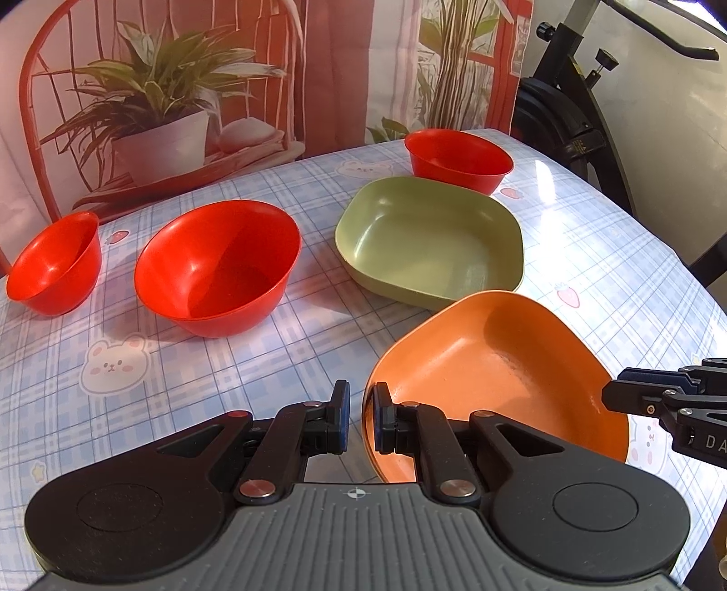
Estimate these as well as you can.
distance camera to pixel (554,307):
25.2 centimeters.
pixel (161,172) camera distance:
40.4 centimeters.
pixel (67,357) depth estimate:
20.3 centimeters.
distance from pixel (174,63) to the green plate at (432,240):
39.2 centimeters.
